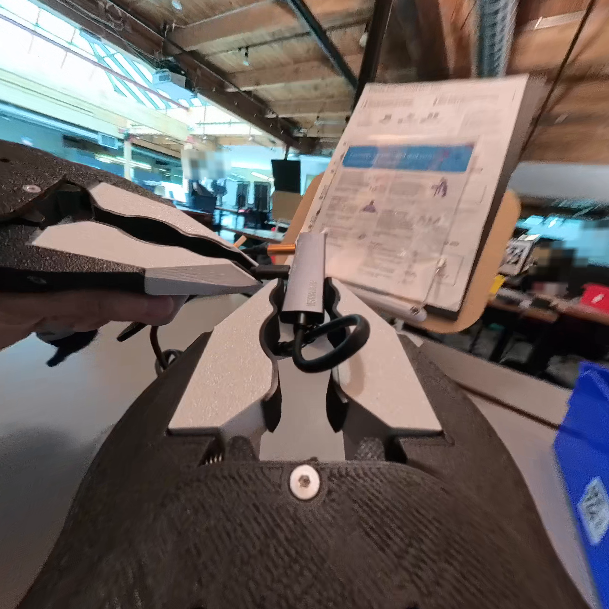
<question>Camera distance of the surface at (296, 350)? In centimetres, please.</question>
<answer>10 centimeters.</answer>
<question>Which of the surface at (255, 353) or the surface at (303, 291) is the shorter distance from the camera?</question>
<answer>The surface at (255, 353).</answer>
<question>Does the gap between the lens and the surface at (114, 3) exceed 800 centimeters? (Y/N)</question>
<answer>N.</answer>
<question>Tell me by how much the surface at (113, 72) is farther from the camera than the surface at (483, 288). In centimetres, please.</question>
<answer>434 centimeters.</answer>
